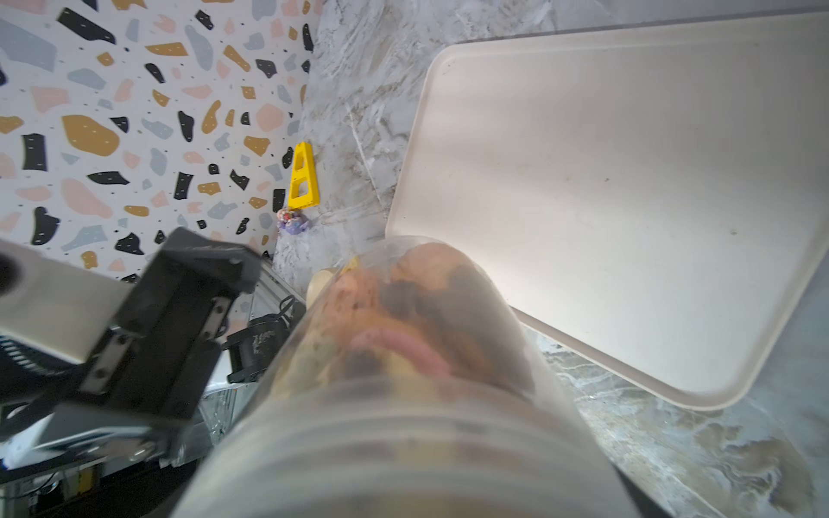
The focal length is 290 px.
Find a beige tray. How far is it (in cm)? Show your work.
Pixel: (617, 162)
Edge pixels: (607, 31), (607, 367)
Size in the image = 367 - 31 = 336 px
Real size: about 28.9 cm
Depth = focal length * real size / size in the image = 290 * 28.9 / 336 = 24.9 cm
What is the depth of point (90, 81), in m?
0.462
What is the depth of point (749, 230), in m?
0.212
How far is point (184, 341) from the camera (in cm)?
20.6
